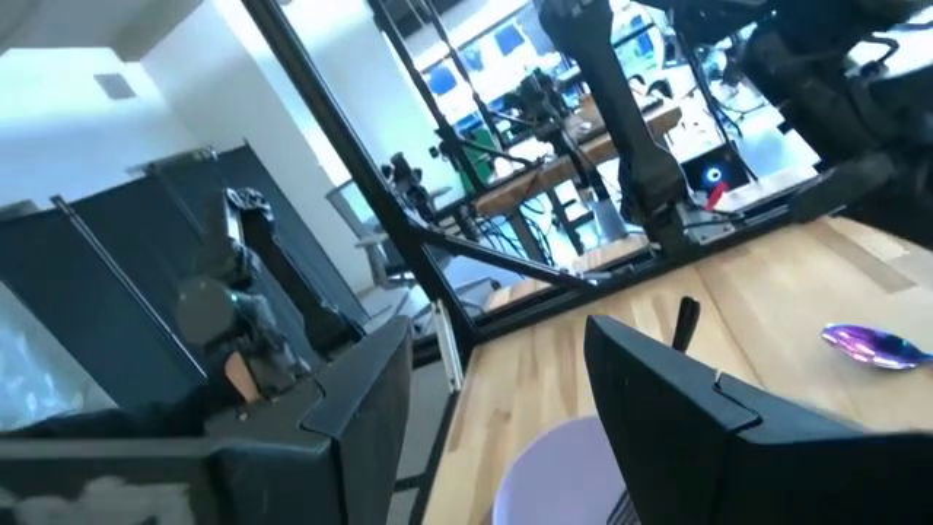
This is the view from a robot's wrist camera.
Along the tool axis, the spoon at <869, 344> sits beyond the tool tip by 0.25 metres.
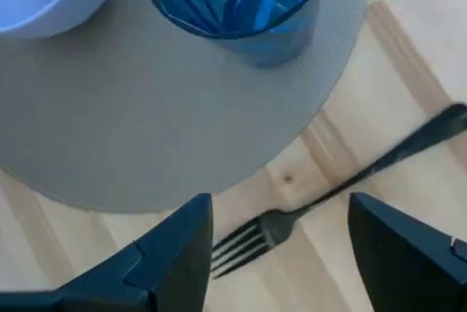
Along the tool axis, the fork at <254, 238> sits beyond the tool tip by 0.14 metres.
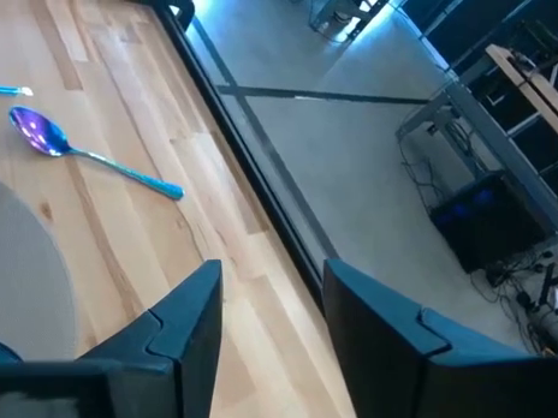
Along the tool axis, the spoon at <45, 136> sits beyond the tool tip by 0.32 metres.
